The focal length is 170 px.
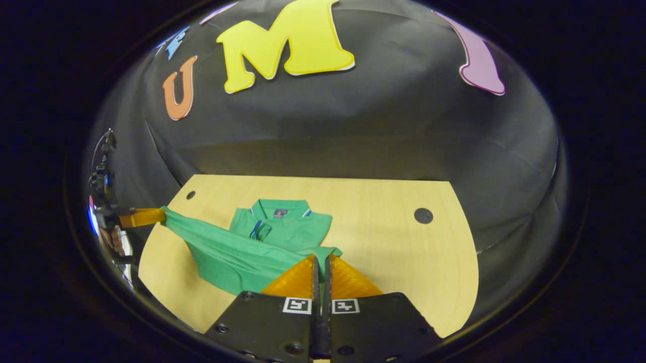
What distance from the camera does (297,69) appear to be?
0.25 meters

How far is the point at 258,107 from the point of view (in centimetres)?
33.2

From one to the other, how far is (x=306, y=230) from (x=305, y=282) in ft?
0.90

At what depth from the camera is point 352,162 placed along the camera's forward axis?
43.1 cm

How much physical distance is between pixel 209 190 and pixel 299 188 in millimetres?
379

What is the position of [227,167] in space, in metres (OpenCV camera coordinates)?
(-0.378, -0.080, 0.549)

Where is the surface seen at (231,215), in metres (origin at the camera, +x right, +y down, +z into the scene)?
(-0.278, 0.100, 0.425)

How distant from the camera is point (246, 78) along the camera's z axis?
0.898 feet

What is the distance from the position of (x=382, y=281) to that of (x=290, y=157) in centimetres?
42.2

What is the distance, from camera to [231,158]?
497 millimetres

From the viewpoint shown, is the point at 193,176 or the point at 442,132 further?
the point at 193,176

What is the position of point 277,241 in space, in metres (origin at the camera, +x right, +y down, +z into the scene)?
(-0.106, 0.144, 0.341)

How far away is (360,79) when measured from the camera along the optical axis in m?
0.24

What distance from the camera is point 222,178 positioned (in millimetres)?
584

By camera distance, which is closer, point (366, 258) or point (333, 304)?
point (333, 304)

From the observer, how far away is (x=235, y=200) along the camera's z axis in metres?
0.48

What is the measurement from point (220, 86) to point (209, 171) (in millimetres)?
452

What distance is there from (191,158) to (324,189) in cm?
62.8

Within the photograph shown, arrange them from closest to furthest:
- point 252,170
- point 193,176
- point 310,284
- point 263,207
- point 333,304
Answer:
point 333,304 → point 310,284 → point 263,207 → point 252,170 → point 193,176

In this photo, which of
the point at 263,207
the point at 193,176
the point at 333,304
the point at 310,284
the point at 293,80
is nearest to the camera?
the point at 333,304

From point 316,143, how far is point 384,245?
1.043 ft

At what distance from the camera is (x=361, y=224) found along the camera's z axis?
37.0cm

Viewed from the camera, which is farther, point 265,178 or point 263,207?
point 265,178
